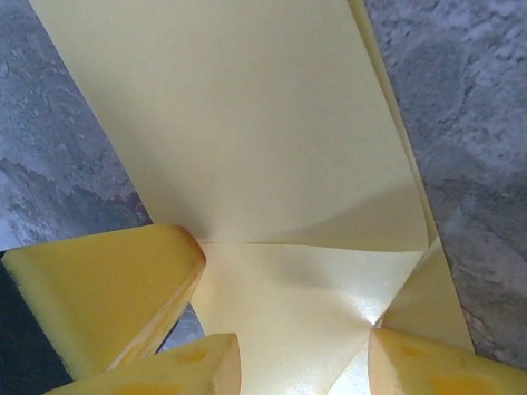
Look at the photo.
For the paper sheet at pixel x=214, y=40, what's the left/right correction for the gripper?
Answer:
left 1.8 centimeters
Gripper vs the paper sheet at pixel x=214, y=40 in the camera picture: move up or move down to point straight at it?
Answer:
up
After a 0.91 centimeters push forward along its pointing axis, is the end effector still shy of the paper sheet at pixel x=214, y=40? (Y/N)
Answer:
Y
